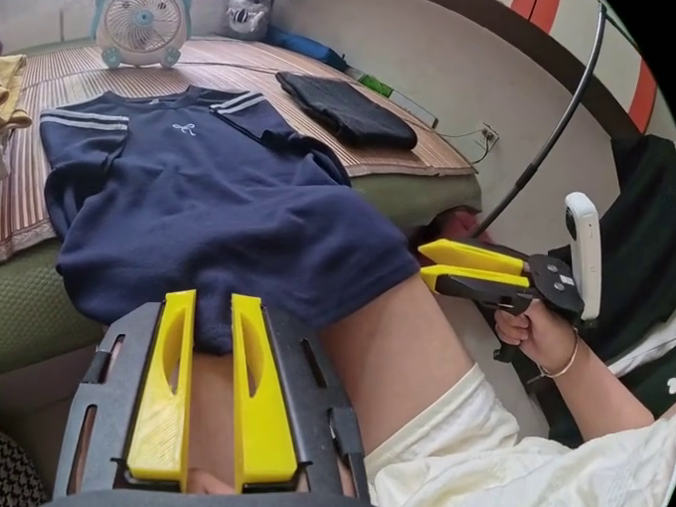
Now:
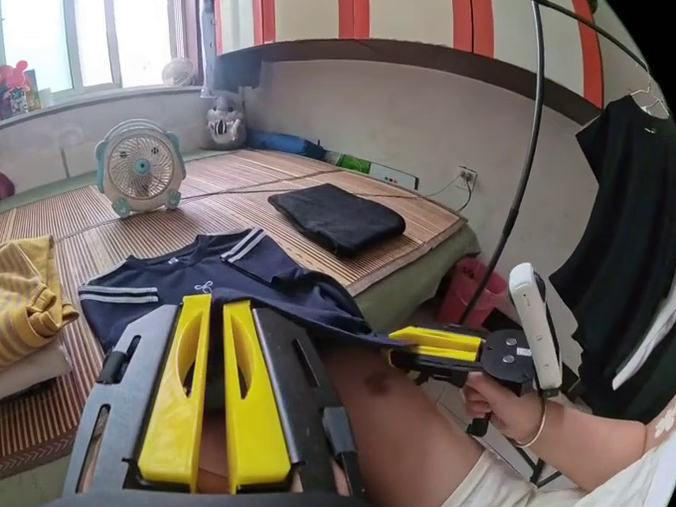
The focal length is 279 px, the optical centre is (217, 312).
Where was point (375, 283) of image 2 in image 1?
[374, 174]
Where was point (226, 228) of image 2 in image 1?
[222, 88]
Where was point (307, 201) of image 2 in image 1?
[318, 87]
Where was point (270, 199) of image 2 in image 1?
[278, 75]
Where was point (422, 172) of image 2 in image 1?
[444, 115]
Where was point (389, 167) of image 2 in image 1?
[410, 100]
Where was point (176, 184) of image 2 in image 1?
[178, 43]
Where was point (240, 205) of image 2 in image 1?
[243, 76]
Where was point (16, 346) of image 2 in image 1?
out of view
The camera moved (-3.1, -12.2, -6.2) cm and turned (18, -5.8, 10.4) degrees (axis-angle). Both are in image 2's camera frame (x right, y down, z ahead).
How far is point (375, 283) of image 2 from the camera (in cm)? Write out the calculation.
Same point in image 1: (374, 174)
Lens distortion: too large to triangulate
Depth ≈ 60.9 cm
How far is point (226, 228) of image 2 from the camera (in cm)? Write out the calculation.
Same point in image 1: (222, 88)
Lens distortion: too large to triangulate
Depth ≈ 81.6 cm
